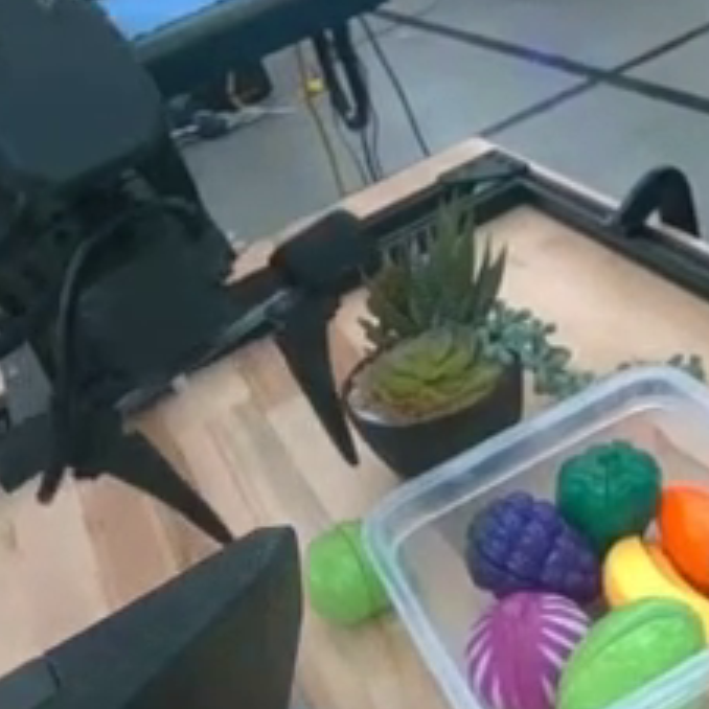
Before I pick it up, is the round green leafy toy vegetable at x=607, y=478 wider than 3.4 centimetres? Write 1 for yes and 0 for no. 1
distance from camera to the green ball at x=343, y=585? 48.5 centimetres
